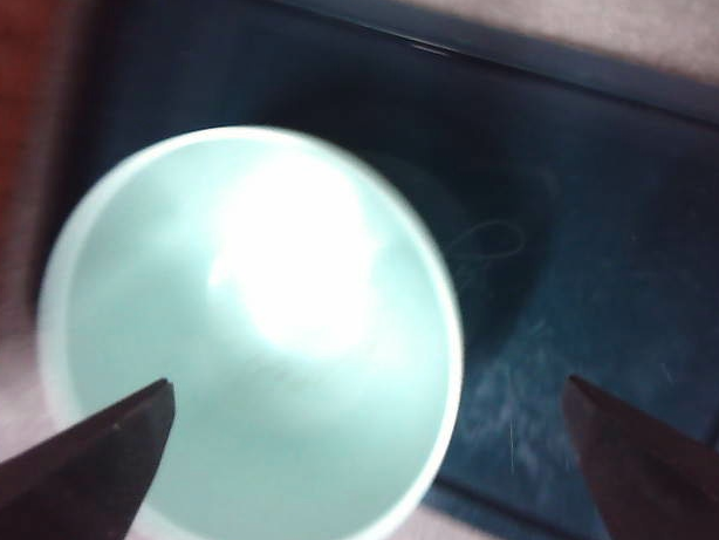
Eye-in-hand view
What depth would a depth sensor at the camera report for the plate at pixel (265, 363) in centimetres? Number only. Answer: 20.5
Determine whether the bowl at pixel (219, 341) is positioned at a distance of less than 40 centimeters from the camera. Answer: Yes
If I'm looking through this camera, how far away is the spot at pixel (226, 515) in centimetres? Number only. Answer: 16.8
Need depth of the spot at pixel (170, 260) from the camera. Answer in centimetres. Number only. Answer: 17.5
